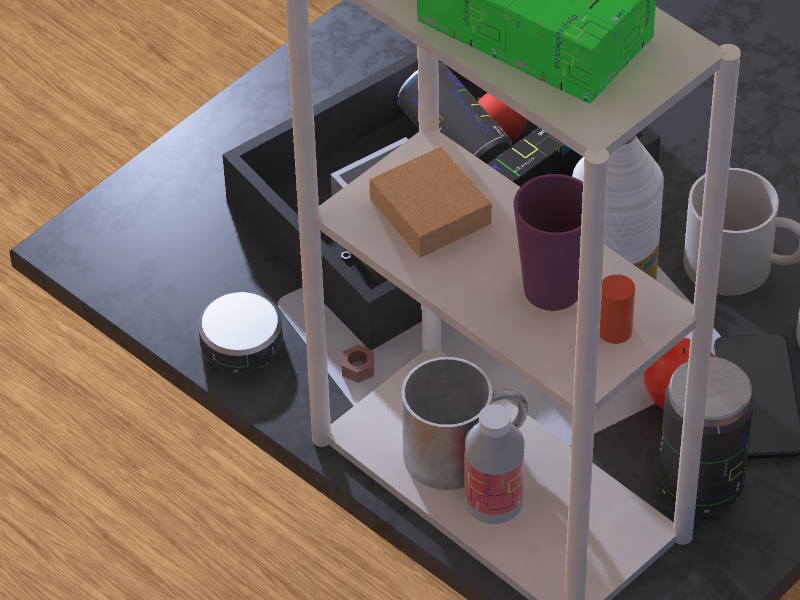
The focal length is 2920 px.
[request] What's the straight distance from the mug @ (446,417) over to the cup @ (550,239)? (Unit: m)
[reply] 0.4 m.
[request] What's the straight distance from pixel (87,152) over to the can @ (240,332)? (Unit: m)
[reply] 1.4 m.
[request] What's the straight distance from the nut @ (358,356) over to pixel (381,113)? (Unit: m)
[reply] 0.3 m.
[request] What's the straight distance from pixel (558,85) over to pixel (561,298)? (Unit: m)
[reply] 0.3 m.
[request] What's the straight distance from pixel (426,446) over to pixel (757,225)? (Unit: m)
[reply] 0.5 m.
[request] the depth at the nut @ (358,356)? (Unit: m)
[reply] 3.0 m.
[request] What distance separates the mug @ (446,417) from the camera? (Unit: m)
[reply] 2.9 m.
